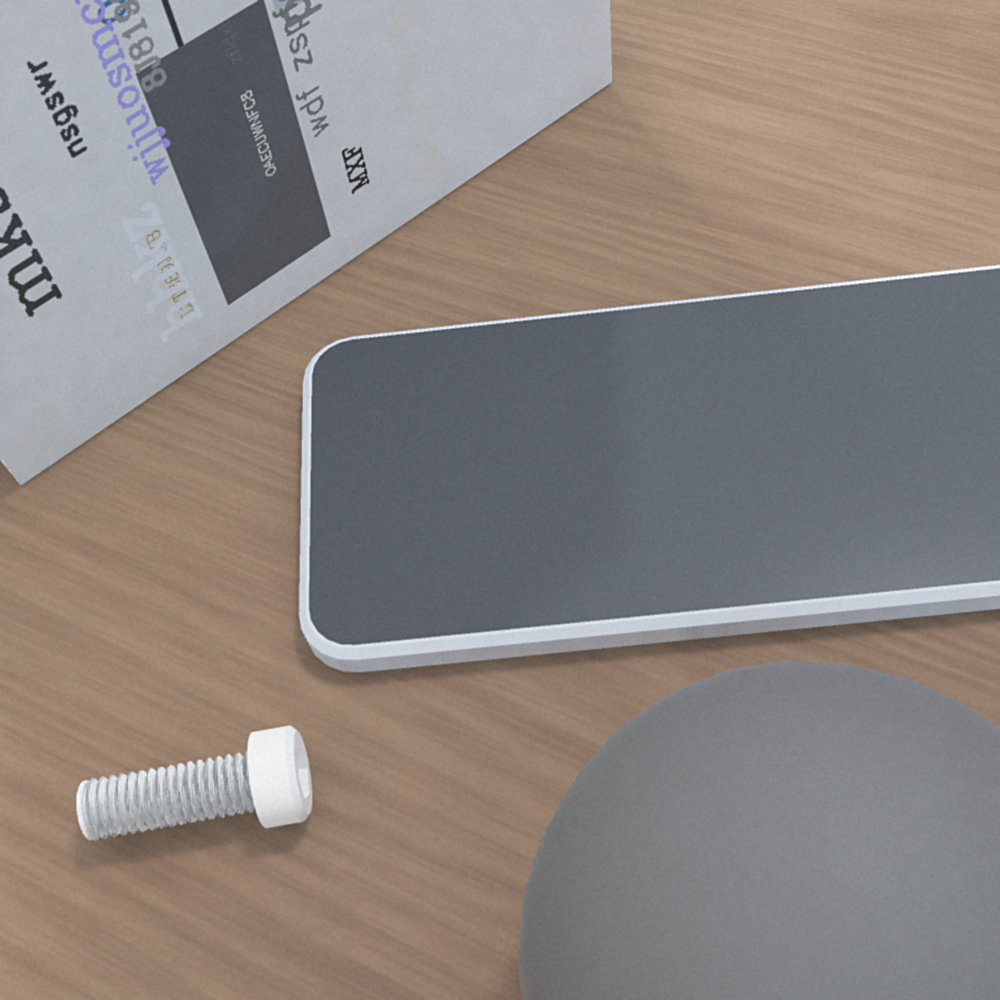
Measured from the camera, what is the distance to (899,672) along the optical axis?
0.23 m

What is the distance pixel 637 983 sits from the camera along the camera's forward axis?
143 mm

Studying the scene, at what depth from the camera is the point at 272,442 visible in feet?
0.88

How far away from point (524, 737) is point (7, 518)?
0.366 feet

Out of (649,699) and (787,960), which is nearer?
(787,960)

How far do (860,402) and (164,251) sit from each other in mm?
132

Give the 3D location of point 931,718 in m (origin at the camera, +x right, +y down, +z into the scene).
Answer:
(0.049, 0.025, 0.155)

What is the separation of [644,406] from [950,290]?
0.06 meters

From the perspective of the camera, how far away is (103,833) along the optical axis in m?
0.22

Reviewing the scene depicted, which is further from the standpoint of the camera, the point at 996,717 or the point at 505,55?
the point at 505,55

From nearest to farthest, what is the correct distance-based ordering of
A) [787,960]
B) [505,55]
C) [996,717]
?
[787,960] → [996,717] → [505,55]

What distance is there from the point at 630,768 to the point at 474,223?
164 millimetres

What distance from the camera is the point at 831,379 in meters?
0.25

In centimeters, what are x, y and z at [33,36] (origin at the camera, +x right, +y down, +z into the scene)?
(-7.1, -7.1, 20.8)

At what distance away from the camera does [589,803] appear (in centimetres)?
16.1

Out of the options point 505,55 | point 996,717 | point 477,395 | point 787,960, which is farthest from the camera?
point 505,55

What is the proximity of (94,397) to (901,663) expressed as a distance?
0.520 ft

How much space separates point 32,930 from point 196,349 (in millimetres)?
116

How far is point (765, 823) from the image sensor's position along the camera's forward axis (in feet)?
0.47

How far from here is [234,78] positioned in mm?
239

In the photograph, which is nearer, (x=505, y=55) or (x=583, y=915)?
(x=583, y=915)

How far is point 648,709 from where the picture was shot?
17.4 cm

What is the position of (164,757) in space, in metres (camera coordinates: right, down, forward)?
(-0.058, 0.044, 0.233)
